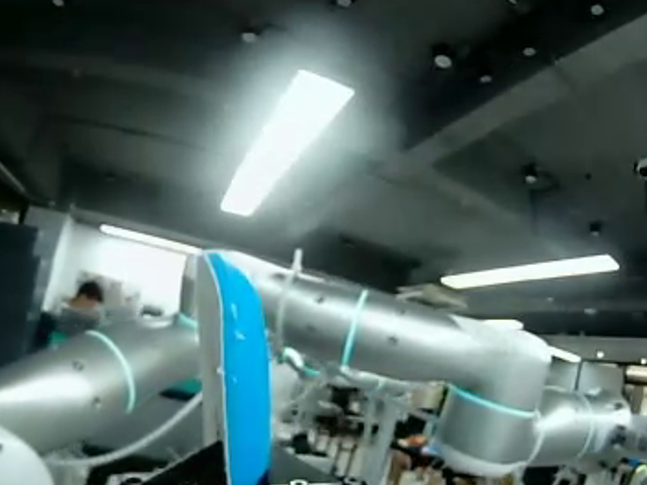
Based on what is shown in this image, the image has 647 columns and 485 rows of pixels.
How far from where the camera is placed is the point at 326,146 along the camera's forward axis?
311.1 centimetres

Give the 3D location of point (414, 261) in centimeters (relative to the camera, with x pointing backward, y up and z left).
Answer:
(-494.9, -22.0, -118.1)

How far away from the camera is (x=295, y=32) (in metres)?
2.108

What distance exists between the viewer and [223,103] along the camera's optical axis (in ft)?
9.153

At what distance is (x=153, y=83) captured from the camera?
2.615 metres

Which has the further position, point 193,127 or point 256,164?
point 193,127

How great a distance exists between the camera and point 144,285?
14.033 feet

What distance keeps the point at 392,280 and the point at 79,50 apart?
4.412 meters

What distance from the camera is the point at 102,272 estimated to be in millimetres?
4138

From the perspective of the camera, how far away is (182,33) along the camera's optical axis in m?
2.166

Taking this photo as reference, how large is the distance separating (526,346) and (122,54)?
9.619 ft

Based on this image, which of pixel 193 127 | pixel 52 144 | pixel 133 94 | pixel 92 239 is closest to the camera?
pixel 133 94

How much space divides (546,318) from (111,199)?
647.3 cm

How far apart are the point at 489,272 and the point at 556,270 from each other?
71.9 cm

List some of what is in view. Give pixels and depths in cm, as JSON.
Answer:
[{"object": "insole", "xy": [243, 443], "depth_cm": 8.5}]

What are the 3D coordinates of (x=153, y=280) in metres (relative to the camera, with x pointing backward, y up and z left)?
(-4.334, -0.422, 2.027)

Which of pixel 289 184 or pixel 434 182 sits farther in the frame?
pixel 289 184

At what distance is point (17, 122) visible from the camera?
9.393 feet
